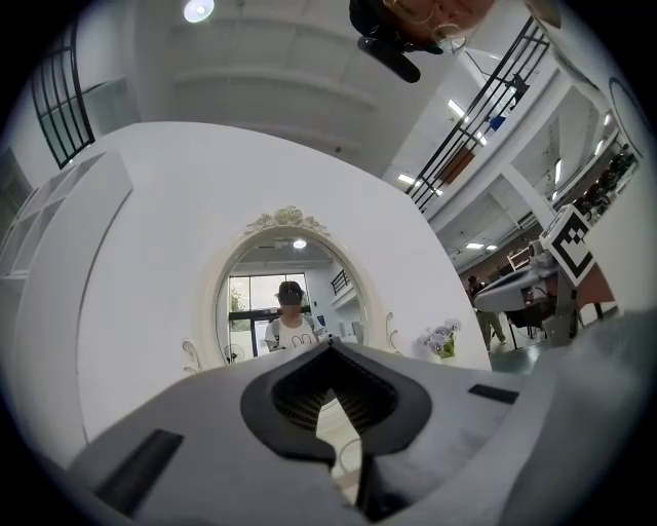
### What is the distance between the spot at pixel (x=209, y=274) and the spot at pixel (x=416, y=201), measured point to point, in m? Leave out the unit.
4.150

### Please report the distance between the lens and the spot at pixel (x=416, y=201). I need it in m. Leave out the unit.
3.352

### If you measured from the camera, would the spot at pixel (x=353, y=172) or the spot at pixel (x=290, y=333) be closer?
spot at pixel (x=290, y=333)

